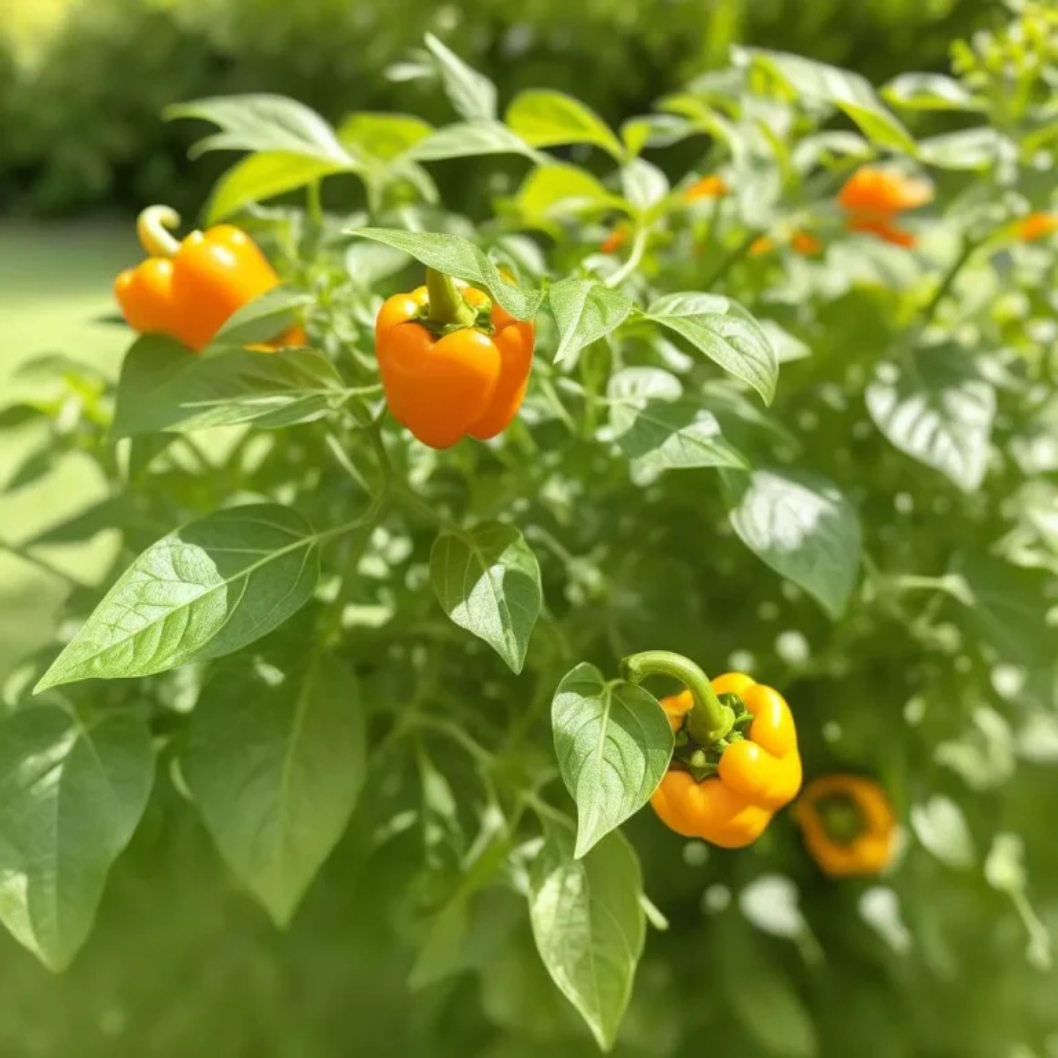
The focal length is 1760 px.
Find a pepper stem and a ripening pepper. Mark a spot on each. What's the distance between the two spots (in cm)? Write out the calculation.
Pepper stem: pixel (695, 682), depth ≈ 66.8 cm
Ripening pepper: pixel (726, 761), depth ≈ 67.5 cm
Gap in the image plane ≈ 3.3 cm
Depth gap = 67.5 - 66.8 = 0.7 cm
Straight-line distance = √(gap in the image plane² + depth gap²) = √(3.3² + 0.7²) = 3.4 cm
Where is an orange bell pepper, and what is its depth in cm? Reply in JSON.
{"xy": [193, 280], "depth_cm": 79.1}
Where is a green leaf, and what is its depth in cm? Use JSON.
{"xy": [197, 594], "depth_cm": 67.1}
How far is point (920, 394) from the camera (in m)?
0.907
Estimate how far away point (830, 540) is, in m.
0.771
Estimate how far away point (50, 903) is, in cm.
70.6
